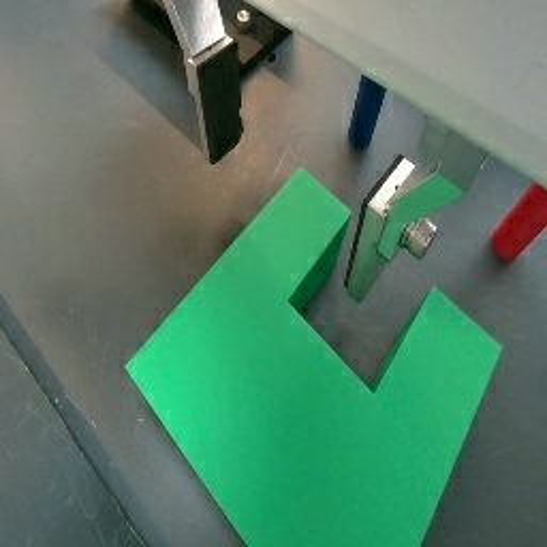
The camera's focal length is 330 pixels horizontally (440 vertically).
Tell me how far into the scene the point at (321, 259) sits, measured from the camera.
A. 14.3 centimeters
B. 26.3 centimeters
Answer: A
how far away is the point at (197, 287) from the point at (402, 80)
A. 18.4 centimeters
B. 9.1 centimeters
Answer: B
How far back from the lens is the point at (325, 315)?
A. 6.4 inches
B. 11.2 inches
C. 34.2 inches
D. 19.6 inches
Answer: A
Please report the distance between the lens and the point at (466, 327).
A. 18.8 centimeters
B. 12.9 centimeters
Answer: B
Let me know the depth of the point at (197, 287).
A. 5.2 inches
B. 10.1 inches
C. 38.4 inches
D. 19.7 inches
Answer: A
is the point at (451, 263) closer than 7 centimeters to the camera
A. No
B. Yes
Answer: A
